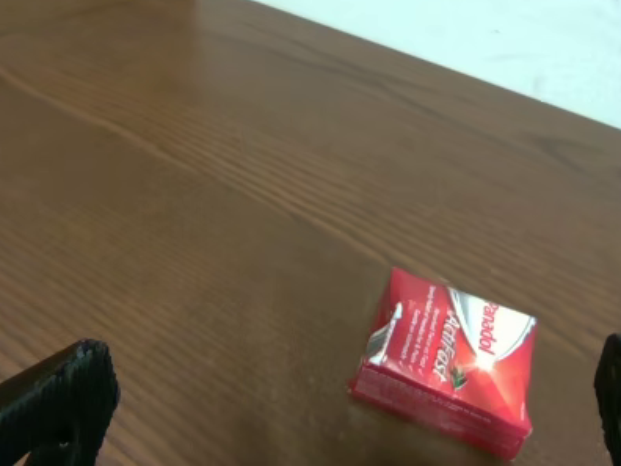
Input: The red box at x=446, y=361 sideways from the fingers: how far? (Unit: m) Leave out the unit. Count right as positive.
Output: 0.050
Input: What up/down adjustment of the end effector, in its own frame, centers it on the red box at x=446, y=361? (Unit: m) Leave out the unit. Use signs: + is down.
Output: 0.115
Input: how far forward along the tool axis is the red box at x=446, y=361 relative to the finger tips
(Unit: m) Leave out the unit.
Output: 0.115
